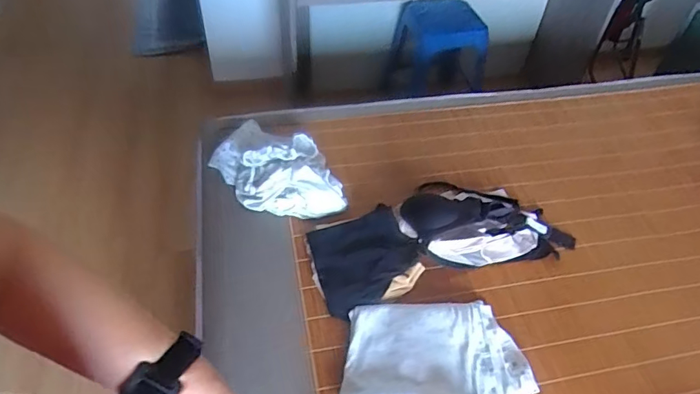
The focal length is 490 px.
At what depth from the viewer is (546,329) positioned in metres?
0.878

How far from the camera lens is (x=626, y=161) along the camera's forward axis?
3.956ft

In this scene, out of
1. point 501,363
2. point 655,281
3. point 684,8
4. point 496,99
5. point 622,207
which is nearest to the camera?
point 501,363

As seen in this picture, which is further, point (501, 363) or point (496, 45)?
point (496, 45)

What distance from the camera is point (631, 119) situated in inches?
52.89

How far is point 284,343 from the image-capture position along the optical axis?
2.751 ft

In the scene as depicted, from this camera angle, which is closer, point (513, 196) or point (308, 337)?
point (308, 337)

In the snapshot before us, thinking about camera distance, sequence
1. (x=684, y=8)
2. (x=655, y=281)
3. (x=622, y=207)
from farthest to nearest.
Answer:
(x=684, y=8) → (x=622, y=207) → (x=655, y=281)

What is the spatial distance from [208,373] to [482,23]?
1.757 metres

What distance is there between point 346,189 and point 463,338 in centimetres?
41.7

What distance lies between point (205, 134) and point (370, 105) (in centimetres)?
41.7

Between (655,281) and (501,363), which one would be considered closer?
(501,363)

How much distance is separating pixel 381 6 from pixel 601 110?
2.566 ft

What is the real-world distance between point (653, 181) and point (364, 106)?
2.335 feet

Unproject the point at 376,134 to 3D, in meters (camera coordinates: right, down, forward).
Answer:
(0.063, -0.152, 1.197)

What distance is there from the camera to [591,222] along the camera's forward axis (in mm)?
1054

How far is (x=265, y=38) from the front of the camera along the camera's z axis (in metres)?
1.833

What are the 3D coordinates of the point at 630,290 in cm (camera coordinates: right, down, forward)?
(53.2, 17.8, 93.8)

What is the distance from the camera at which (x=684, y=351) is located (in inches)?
33.84

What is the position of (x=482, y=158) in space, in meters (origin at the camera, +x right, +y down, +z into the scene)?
(0.310, -0.090, 1.162)

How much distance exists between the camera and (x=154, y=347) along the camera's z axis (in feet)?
1.213

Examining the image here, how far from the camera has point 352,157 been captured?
113.8cm

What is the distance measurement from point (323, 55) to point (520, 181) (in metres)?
1.235
